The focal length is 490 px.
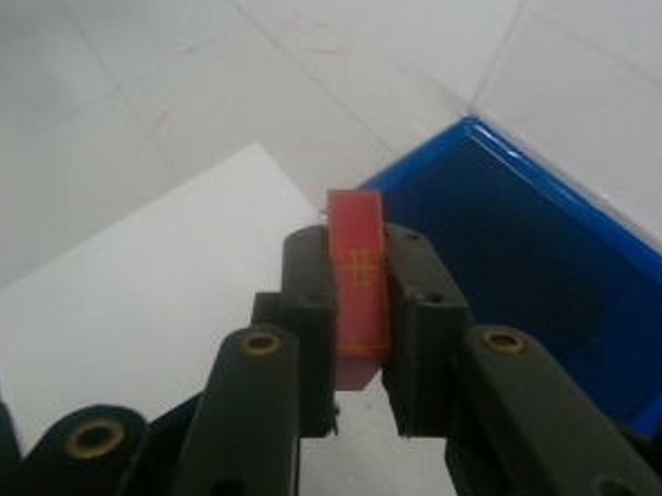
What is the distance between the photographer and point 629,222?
8.12 inches

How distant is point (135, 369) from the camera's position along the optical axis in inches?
7.57

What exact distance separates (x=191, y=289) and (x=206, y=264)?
13mm

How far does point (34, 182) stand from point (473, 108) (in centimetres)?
23.0

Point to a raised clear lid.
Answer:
(553, 264)

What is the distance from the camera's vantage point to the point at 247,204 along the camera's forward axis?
227 millimetres

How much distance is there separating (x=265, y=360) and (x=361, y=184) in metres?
0.148

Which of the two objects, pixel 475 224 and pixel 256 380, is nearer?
pixel 256 380

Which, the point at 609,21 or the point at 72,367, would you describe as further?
the point at 609,21

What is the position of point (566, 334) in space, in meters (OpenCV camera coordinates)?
(0.080, 0.029, 0.170)

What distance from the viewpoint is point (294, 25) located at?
0.291 meters

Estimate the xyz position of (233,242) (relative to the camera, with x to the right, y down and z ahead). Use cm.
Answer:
(-4.4, -0.3, 21.8)

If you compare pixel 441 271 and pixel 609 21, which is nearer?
pixel 441 271

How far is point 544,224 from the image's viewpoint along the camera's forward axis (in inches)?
7.57

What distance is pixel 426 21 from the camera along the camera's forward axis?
11.09 inches

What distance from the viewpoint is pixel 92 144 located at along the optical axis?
0.257 meters

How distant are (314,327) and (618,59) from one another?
0.834 feet

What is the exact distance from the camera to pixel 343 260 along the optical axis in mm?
93
